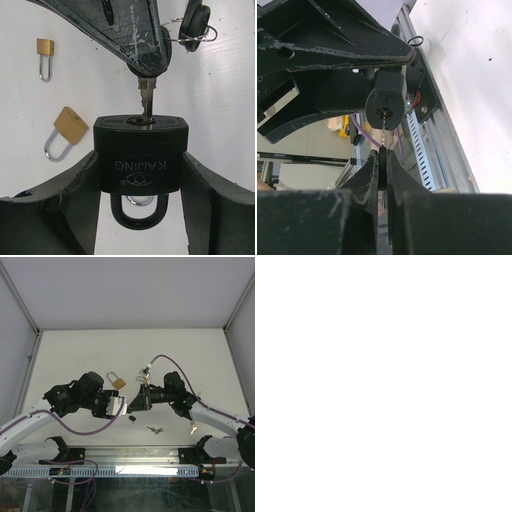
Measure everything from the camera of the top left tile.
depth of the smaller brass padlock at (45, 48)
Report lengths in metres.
Its depth is about 0.376 m.

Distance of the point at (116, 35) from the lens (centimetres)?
10.6 cm.

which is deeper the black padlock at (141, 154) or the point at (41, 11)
It would be the point at (41, 11).

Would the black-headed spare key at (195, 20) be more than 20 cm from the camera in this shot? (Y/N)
N

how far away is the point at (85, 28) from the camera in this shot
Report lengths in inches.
The camera is 4.1 in from the point at (85, 28).

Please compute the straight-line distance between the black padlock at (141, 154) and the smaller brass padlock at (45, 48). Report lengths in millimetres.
That's roughly 334 mm.

